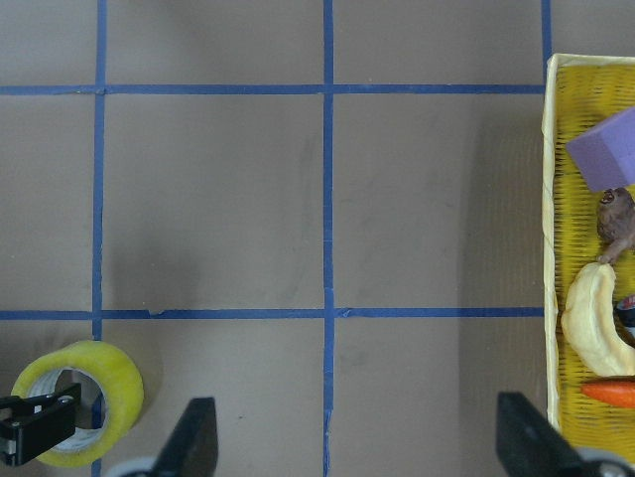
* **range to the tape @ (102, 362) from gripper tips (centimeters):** 36
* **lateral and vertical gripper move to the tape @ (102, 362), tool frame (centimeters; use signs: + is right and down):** -22, 9
